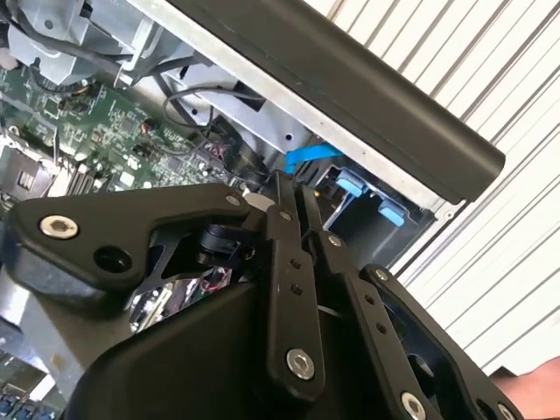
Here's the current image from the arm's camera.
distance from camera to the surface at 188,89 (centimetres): 25.3
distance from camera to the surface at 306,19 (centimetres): 17.0
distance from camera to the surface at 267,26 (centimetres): 17.0
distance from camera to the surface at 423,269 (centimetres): 39.2
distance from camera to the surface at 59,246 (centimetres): 6.6
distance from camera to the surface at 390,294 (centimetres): 11.0
